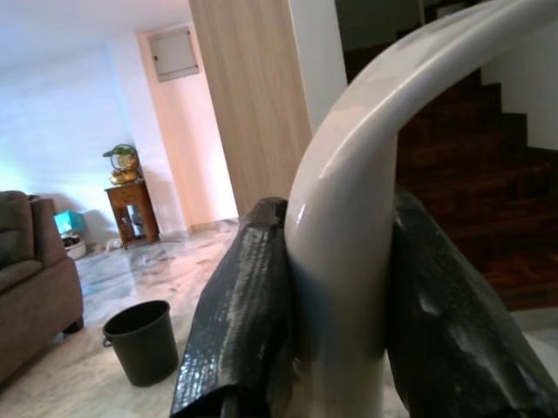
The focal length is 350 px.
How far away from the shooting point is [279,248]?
0.068 meters

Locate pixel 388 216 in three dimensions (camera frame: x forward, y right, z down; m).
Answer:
(0.063, 0.020, 0.002)

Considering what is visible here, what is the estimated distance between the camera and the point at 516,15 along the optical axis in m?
0.082

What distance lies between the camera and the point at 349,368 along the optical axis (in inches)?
2.86

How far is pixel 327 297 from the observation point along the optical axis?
6.7 centimetres

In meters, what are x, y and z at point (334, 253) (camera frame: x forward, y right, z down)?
(0.063, 0.010, 0.009)

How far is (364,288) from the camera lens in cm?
6.6

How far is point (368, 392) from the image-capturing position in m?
0.077

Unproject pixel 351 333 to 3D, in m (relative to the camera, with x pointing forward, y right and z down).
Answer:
(0.070, 0.014, 0.026)

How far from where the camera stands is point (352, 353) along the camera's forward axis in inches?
2.80

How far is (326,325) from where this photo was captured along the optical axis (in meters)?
0.070

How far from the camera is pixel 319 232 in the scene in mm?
62
